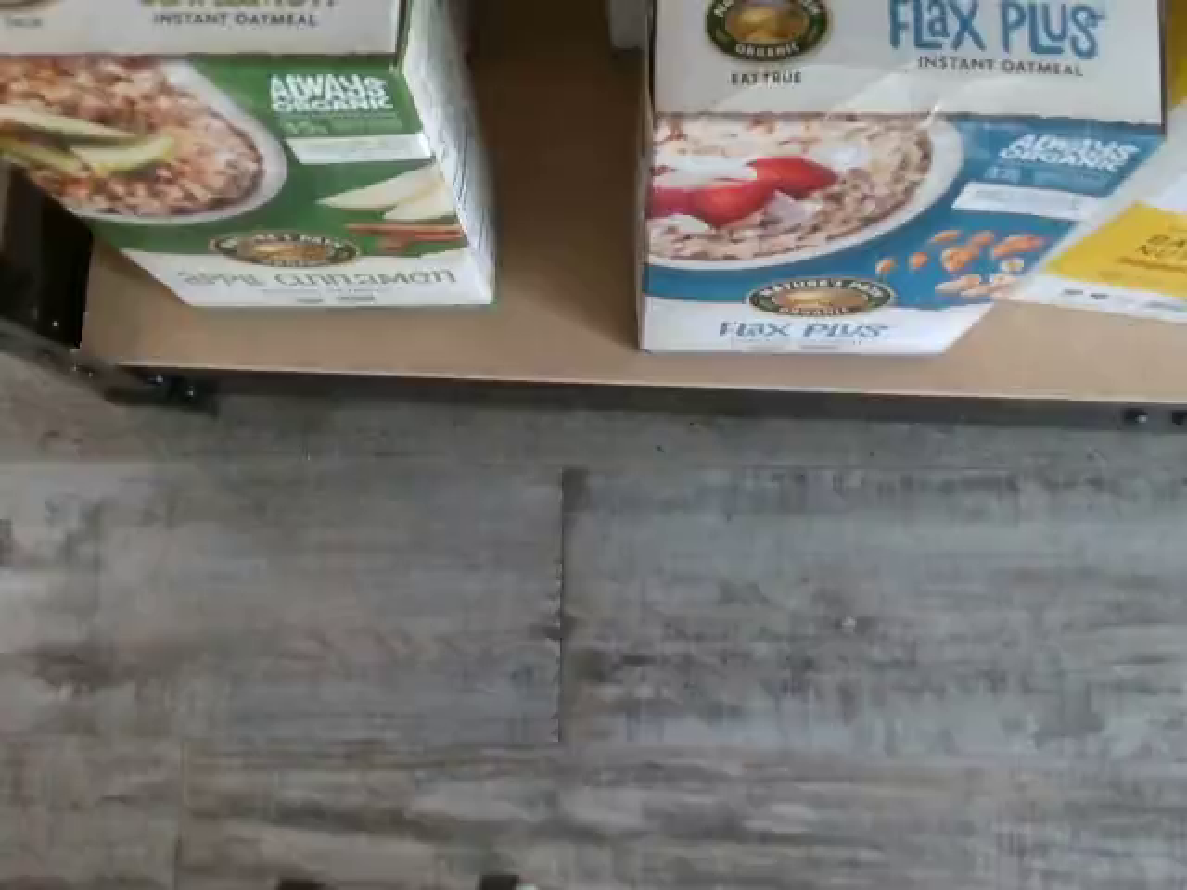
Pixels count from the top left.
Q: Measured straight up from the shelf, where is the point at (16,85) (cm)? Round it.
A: 20cm.
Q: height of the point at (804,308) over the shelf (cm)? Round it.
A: 7cm.
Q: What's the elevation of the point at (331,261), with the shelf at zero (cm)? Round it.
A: 7cm.
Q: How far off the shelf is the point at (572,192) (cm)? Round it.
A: 0cm.
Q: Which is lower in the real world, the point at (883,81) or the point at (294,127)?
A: The point at (294,127).
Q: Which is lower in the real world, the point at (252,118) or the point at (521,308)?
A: The point at (521,308).
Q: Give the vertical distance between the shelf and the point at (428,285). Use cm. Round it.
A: 4cm.
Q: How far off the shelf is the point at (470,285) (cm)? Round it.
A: 4cm.
